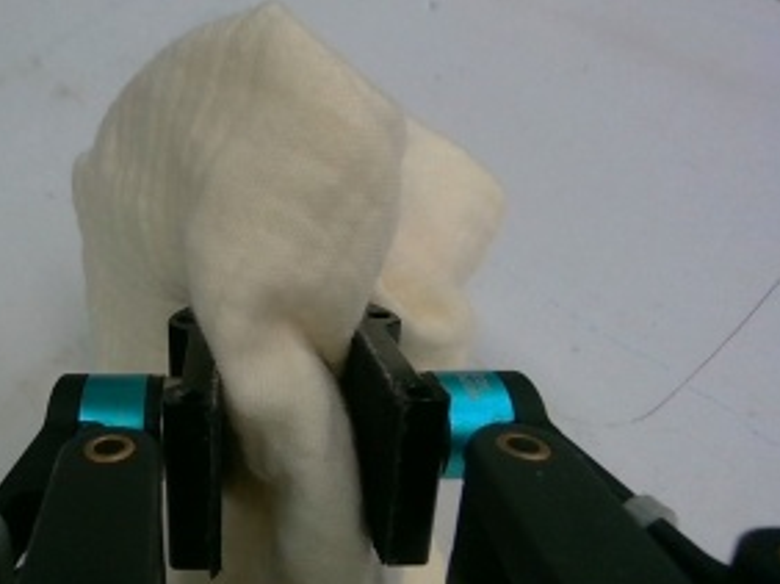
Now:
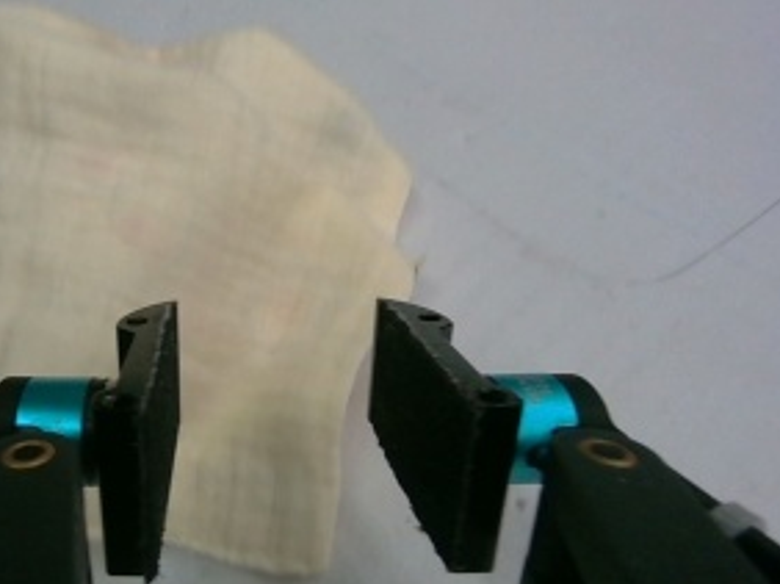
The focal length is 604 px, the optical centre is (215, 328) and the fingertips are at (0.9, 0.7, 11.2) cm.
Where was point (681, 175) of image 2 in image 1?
[646, 302]
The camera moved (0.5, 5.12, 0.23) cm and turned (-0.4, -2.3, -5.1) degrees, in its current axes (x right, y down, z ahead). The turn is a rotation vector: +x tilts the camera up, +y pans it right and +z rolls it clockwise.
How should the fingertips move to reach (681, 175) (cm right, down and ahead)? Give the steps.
In image 1: (646, 302)
Lens distortion: small
Without the rotation = (646, 302) rotated by (0.4, 2.3, 5.1) degrees = (685, 338)
Shift in y = 338 - 175 = 163 px
Pixels from centre = 338 - 328 = 10 px
Depth = (focal length * move down - pixels from centre * move ahead) / shift = (604 * 5.12 - 10 * 0.23) / 163 = (3092.48 - 2.3) / 163 = 3090.18 / 163 = 19.0 cm
Right of the camera ≈ 14.9 cm
Down from the camera ≈ -4.9 cm
From the fingertips = (right, down, depth) - fingertips = (14.9, -4.9, 19.0) - (0.9, 0.7, 11.2) = (14.0, -5.6, 7.8) cm
Between the fingers? no
